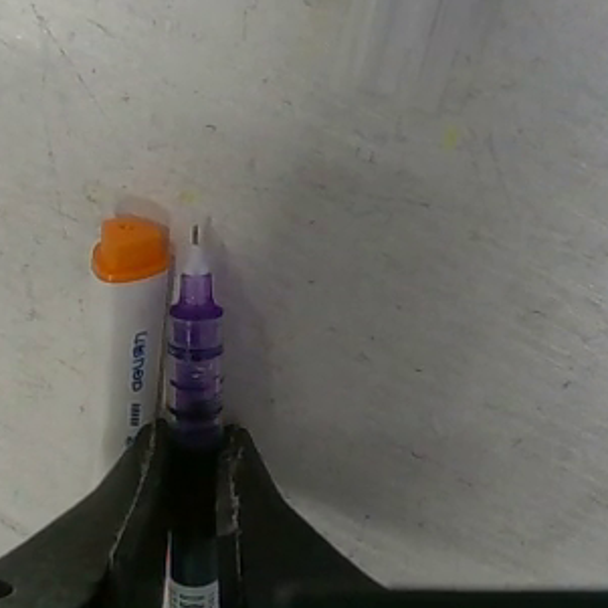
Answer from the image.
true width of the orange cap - 1.3 cm
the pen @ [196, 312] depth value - 13.1 cm
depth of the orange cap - 13.3 cm
